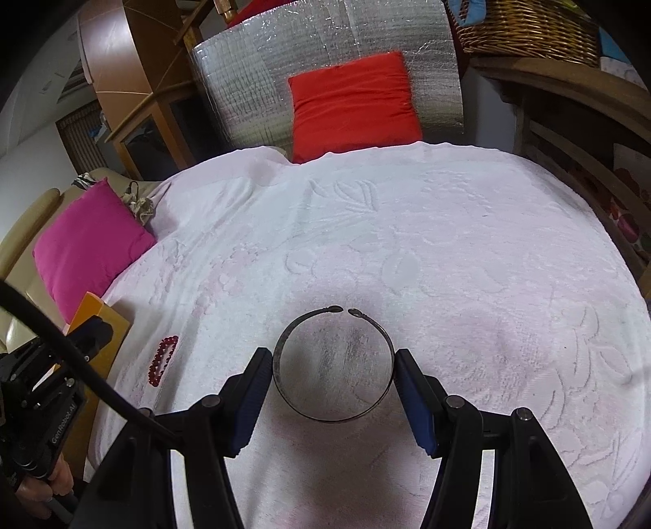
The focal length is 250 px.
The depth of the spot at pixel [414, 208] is 31.6 cm.
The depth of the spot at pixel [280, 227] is 36.8 cm.
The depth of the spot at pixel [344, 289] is 25.0 cm.
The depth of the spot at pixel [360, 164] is 47.4 cm.
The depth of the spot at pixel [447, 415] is 6.8 cm.
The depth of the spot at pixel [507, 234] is 24.4 cm.
